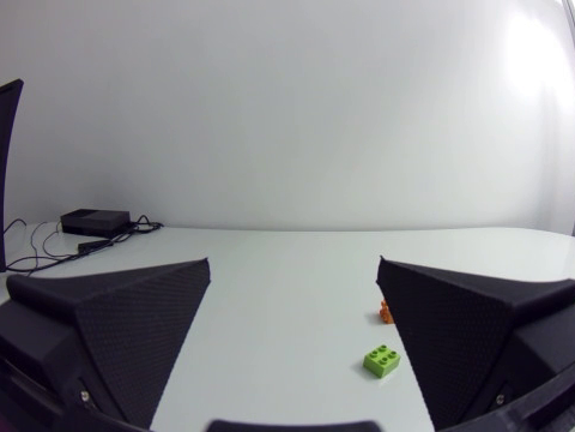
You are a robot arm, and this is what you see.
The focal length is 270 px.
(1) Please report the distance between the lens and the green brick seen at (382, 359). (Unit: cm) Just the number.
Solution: 26.8
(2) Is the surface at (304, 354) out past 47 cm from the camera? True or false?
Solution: False.
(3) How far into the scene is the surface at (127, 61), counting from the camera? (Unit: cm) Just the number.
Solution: 66.0
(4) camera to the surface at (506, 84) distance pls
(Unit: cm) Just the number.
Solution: 66.1
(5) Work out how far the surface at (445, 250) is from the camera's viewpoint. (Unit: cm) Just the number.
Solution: 62.6
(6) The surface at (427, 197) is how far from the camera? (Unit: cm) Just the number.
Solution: 78.5
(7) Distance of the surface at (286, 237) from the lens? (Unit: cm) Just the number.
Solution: 75.6
